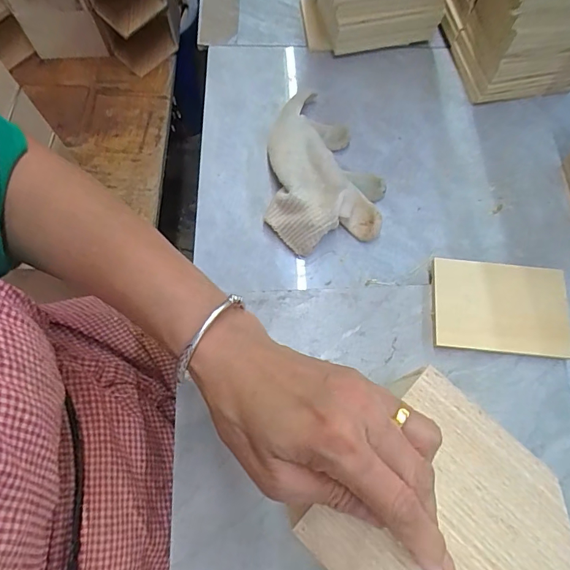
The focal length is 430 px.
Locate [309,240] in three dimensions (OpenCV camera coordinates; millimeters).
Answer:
(20, -37, 361)

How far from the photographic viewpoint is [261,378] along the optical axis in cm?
21.6

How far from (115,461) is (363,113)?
37.0cm

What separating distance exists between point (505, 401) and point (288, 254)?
207mm

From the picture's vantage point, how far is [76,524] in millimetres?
280

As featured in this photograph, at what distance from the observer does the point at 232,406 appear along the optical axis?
0.211 metres

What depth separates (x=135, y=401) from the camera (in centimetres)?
34.9

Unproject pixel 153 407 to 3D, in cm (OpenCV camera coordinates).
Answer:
(-10.9, 10.1, 36.2)

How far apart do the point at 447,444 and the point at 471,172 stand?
10.67 inches

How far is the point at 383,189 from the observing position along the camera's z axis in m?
0.389

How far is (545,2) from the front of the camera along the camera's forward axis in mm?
317

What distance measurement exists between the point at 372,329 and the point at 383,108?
231mm

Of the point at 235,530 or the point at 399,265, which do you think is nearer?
the point at 235,530

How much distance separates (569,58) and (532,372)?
0.943 ft

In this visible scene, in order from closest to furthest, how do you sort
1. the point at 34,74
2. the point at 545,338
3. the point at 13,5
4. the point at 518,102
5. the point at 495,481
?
the point at 495,481
the point at 545,338
the point at 518,102
the point at 13,5
the point at 34,74

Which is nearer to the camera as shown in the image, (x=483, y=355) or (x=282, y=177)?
(x=483, y=355)

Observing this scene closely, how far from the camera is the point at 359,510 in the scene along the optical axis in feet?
0.672

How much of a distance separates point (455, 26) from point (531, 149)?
15.8cm

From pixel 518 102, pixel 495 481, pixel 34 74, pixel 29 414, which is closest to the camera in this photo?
pixel 29 414

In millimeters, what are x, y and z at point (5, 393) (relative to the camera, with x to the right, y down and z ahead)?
(-130, 50, 204)

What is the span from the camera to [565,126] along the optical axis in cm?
42.3

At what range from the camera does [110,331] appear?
14.63 inches

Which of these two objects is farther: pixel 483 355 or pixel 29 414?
pixel 483 355
